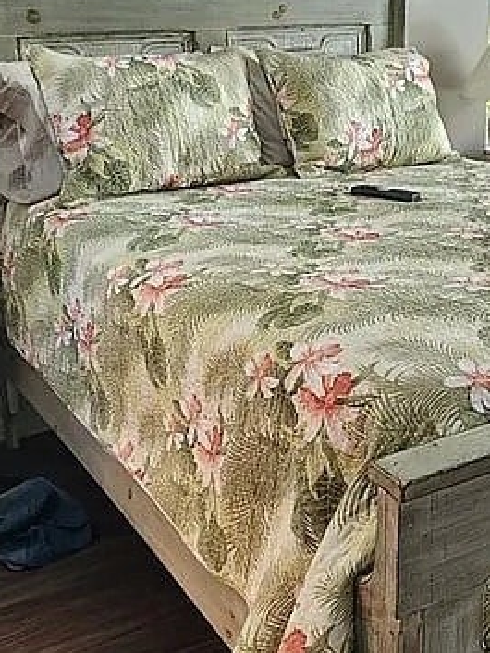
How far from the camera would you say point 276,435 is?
4.51ft

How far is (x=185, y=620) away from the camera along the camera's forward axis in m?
2.13

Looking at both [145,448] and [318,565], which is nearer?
[318,565]

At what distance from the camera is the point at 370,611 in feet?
3.78

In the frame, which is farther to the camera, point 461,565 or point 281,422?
point 281,422

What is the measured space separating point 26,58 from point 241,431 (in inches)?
59.6

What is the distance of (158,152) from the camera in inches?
95.7

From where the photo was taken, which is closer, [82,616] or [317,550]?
[317,550]

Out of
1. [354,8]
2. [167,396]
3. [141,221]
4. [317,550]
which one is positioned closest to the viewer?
[317,550]

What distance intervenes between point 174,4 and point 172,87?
47cm

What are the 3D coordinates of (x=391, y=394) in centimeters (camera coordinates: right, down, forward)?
(19, 9, 123)

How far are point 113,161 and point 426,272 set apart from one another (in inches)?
39.8

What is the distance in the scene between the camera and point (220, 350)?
4.99 ft

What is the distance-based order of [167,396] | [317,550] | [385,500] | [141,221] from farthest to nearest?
1. [141,221]
2. [167,396]
3. [317,550]
4. [385,500]

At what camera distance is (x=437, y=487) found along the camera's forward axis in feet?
3.52

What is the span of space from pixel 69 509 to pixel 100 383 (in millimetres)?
620

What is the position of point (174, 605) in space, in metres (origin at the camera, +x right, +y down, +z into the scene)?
(-0.15, 0.60, 2.18)

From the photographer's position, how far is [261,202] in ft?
7.56

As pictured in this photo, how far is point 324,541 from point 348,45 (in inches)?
91.6

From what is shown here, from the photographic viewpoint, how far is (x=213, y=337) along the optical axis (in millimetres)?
1551

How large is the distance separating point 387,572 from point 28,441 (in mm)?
2046

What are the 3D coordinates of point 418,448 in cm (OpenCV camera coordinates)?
(20, 14, 111)

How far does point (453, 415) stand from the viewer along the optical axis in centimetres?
120
